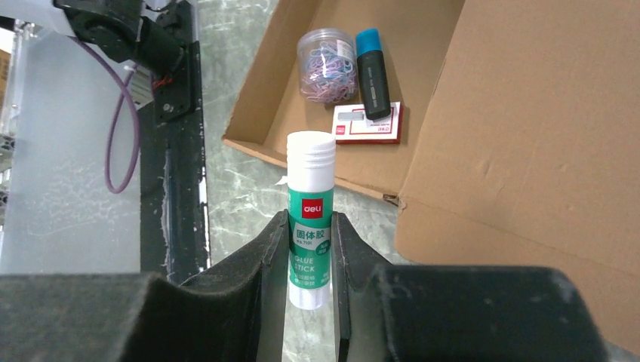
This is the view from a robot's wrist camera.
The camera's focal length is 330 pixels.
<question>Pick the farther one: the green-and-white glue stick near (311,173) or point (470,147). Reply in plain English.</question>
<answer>It would be point (470,147).</answer>
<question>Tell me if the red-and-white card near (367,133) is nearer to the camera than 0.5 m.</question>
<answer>yep</answer>
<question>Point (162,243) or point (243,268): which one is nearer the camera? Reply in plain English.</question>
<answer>Point (243,268), by the look of it.</answer>
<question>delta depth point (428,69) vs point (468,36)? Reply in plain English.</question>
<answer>About 0.067 m.</answer>
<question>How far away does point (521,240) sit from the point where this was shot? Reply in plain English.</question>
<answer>0.216 m or so.</answer>
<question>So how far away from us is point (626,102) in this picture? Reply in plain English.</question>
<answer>0.213 m or so.</answer>
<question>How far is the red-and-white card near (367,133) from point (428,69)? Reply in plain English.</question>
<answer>Straight line: 0.088 m.</answer>
